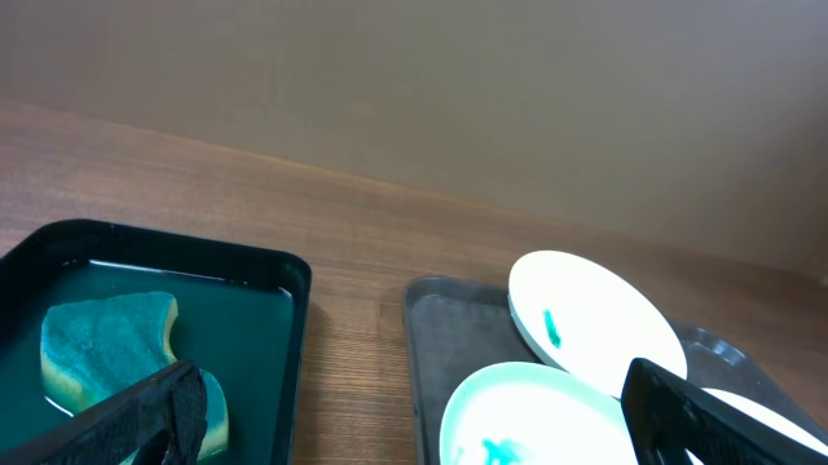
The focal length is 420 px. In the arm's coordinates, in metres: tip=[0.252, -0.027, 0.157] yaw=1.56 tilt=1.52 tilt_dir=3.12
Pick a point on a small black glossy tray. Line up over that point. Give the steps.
Small black glossy tray: pixel (463, 336)
Spot straight below the gripper: below the image
Error right in the image ≈ 0.097 m
Error up in the image ≈ 0.217 m
Image right, in the arm's axes = (cos(yaw), sin(yaw)) = (cos(1.56), sin(1.56)) = (0.011, 1.000)
Image up, in the arm's axes = (-sin(yaw), cos(yaw)) = (-1.000, 0.011)
Move = error right × image right + error up × image up = 0.097 × (0.011, 1.000) + 0.217 × (-1.000, 0.011) = (-0.216, 0.099) m
Target = tip + move = (0.252, -0.027) + (-0.216, 0.099) = (0.036, 0.072) m
Distance to move = √((-0.216)² + 0.099²) = 0.238 m
Lined up to begin with (within 0.02 m)? 0.238 ≥ 0.02, so no
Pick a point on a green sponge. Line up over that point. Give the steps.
Green sponge: pixel (105, 336)
Spot straight below the gripper: below the image
Error right in the image ≈ -0.141 m
Error up in the image ≈ 0.108 m
Image right, in the arm's axes = (cos(yaw), sin(yaw)) = (cos(1.56), sin(1.56)) = (0.011, 1.000)
Image up, in the arm's axes = (-sin(yaw), cos(yaw)) = (-1.000, 0.011)
Move = error right × image right + error up × image up = -0.141 × (0.011, 1.000) + 0.108 × (-1.000, 0.011) = (-0.110, -0.140) m
Target = tip + move = (0.252, -0.027) + (-0.110, -0.140) = (0.142, -0.167) m
Distance to move = √((-0.110)² + (-0.140)²) = 0.178 m
Lined up to begin with (within 0.02 m)? 0.178 ≥ 0.02, so no
